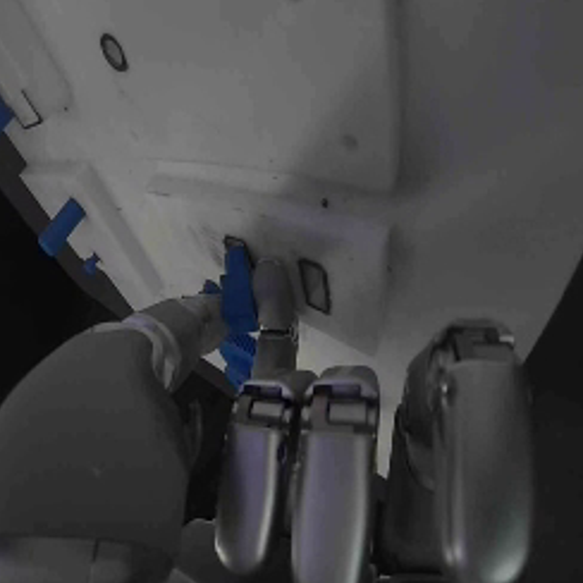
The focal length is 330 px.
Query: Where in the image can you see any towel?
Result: The camera can't see the towel from here.
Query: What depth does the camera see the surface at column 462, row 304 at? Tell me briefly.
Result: Roughly 0.098 m from the viewpoint.
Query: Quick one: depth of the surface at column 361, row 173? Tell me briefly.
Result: About 0.081 m.
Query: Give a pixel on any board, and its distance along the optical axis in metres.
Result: column 345, row 29, 0.059 m
